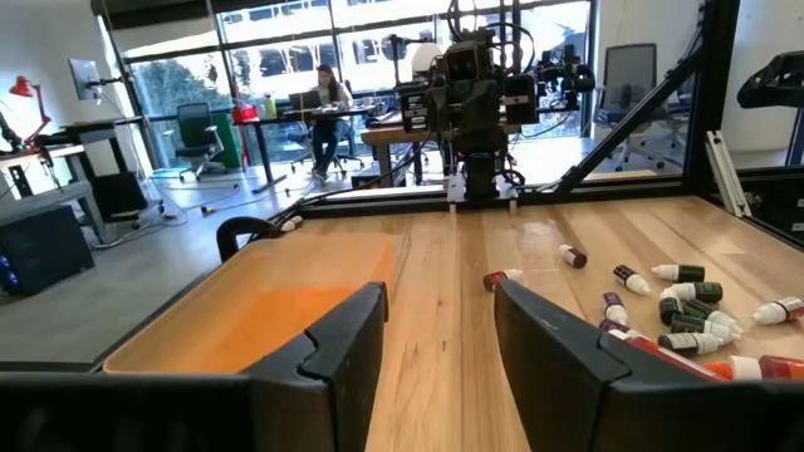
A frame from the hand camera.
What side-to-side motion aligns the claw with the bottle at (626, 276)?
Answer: 0.228 meters right
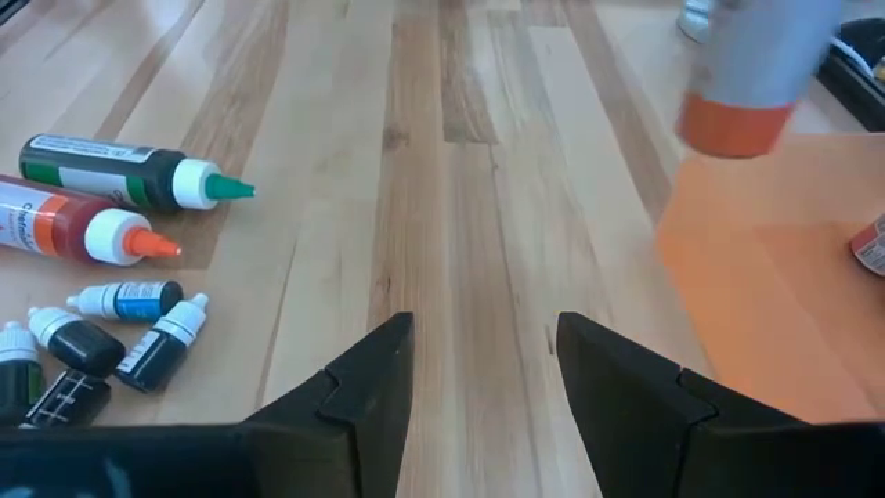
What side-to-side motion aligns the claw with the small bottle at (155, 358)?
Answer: 0.135 meters left
